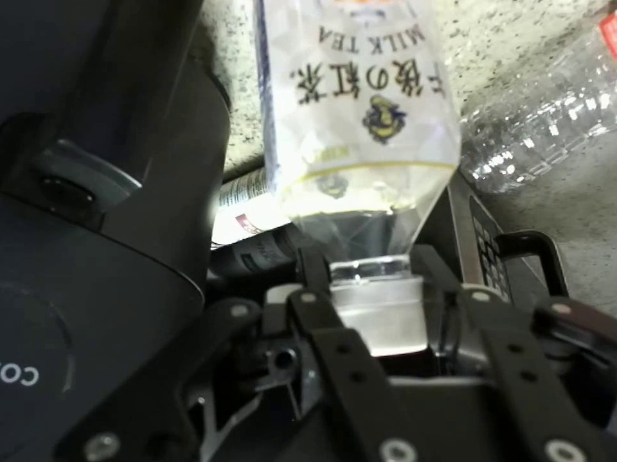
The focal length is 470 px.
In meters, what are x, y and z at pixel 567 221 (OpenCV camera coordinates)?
(0.261, -0.009, 0.491)

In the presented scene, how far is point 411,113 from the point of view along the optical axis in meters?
0.144

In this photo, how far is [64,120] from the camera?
15.3 cm

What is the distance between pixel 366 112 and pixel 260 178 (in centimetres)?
25.2

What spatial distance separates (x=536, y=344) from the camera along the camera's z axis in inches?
4.04

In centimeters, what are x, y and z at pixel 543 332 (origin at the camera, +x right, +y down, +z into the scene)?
(6.0, 2.6, 12.3)

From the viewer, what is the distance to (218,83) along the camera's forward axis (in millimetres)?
328

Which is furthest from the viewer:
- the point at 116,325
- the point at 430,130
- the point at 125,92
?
the point at 116,325

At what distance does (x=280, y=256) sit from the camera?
43.8cm

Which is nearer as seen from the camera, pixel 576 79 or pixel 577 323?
pixel 577 323

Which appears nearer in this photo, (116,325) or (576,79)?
(116,325)

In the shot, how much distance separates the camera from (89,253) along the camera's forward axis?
19.5cm

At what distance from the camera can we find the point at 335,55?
0.479 ft

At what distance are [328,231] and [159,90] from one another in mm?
86

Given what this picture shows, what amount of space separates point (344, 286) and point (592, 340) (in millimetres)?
67

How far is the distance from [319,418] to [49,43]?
20.3cm

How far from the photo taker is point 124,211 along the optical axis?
21.4cm

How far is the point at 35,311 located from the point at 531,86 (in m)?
0.294

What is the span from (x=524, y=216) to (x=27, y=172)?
0.450m

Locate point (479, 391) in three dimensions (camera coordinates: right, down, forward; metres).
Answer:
(0.034, 0.032, 0.097)

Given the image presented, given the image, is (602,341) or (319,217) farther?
(319,217)

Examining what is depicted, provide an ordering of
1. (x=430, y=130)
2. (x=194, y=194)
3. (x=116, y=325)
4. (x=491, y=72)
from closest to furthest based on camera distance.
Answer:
1. (x=430, y=130)
2. (x=116, y=325)
3. (x=194, y=194)
4. (x=491, y=72)

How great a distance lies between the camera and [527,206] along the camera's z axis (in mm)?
468
